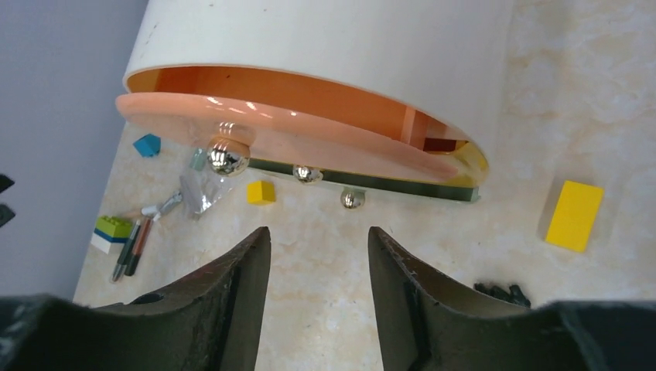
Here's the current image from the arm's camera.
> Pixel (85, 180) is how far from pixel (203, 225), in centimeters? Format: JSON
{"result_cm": 36}
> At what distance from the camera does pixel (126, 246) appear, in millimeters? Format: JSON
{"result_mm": 550}
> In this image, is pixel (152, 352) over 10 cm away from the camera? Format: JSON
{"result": false}
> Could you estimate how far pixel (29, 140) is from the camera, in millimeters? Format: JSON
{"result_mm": 580}
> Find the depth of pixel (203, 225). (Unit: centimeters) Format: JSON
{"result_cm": 49}
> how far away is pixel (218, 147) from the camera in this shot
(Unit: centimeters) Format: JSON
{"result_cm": 17}
